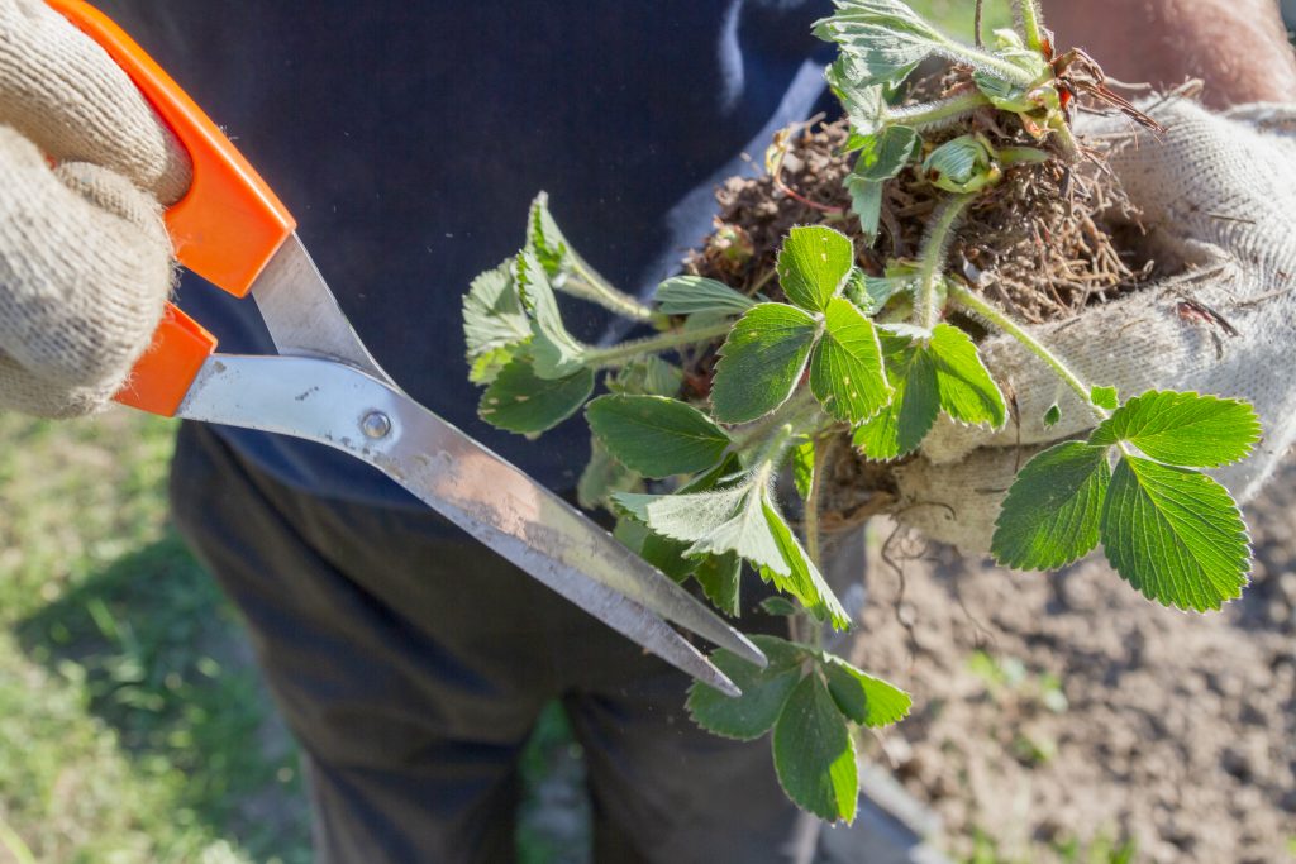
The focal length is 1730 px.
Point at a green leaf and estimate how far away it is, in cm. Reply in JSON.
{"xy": [1183, 428], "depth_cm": 38.7}
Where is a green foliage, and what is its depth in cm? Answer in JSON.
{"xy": [1140, 500], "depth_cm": 39.4}
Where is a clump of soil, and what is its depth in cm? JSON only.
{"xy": [991, 242], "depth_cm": 43.2}
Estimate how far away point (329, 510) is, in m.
0.575
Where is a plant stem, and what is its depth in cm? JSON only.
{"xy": [1027, 342], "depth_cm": 40.6}
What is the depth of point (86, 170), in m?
0.407
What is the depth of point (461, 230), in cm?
51.5
